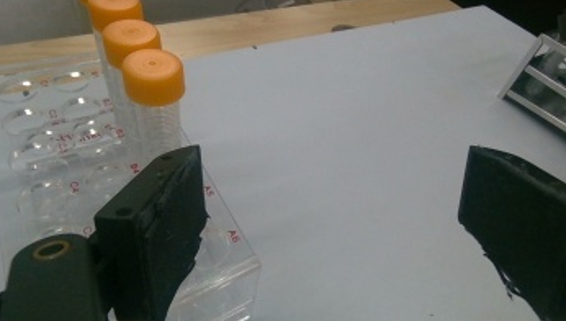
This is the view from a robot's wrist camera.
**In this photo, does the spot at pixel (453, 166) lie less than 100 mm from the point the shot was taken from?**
no

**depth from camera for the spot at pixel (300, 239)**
225 mm

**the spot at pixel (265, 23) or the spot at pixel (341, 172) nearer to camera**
the spot at pixel (341, 172)

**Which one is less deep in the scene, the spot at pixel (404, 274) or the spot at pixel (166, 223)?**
the spot at pixel (166, 223)

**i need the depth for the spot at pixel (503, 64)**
418 mm

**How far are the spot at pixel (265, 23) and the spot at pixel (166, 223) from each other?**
408 mm

